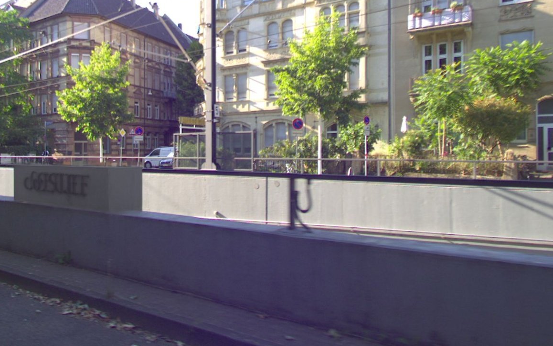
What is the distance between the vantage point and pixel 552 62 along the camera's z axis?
2659cm

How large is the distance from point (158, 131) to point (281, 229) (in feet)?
166

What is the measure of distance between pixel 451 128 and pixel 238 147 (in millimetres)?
15615

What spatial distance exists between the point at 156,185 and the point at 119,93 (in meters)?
17.7

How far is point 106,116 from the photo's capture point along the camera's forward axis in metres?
29.7

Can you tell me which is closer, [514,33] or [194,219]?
[194,219]

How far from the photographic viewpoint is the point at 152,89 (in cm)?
5898

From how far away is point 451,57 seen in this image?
2896cm

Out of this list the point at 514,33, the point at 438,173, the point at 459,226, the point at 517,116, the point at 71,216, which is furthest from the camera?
the point at 514,33

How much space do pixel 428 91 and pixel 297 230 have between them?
14137 millimetres

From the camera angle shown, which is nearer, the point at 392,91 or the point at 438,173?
the point at 438,173

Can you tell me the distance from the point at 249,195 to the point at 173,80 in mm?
53802

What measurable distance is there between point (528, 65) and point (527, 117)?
3901 millimetres

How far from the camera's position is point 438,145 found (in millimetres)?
25469

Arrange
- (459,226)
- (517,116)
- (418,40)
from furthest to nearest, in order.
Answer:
(418,40), (517,116), (459,226)

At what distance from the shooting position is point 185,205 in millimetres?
14547

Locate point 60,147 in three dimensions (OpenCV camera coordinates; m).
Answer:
(-22.79, -2.55, 47.70)

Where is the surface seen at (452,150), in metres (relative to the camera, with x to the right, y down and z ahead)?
(9.34, -1.23, 27.53)

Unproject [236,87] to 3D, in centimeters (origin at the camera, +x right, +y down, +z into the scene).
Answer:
(-314, -644, 3647)

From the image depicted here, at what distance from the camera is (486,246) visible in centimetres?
1055

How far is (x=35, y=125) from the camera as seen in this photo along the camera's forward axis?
4623 cm

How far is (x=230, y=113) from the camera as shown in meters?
36.6

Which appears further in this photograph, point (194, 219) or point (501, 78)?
point (501, 78)
